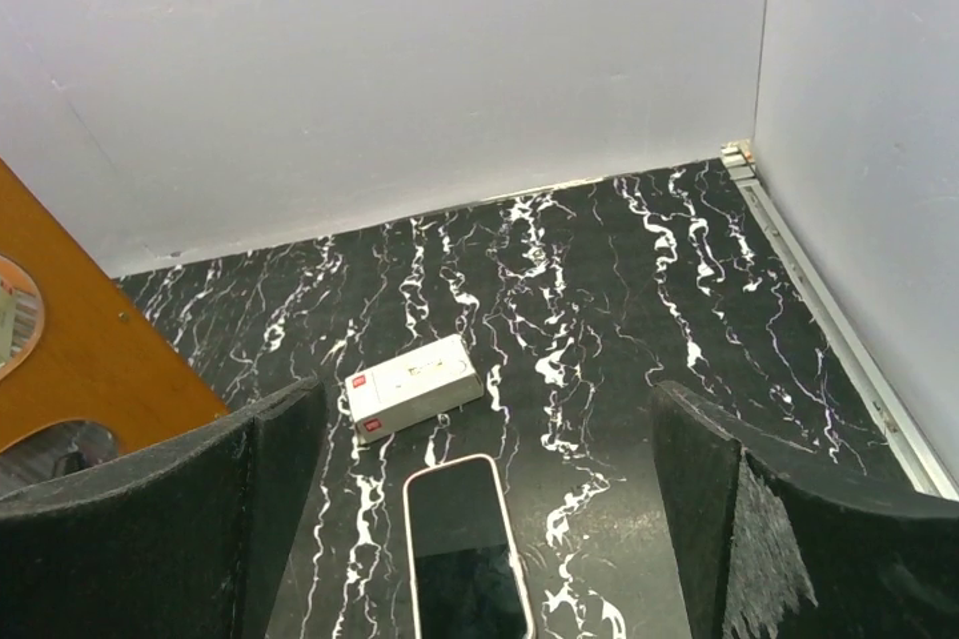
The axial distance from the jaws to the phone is 4 cm.
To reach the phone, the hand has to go left.
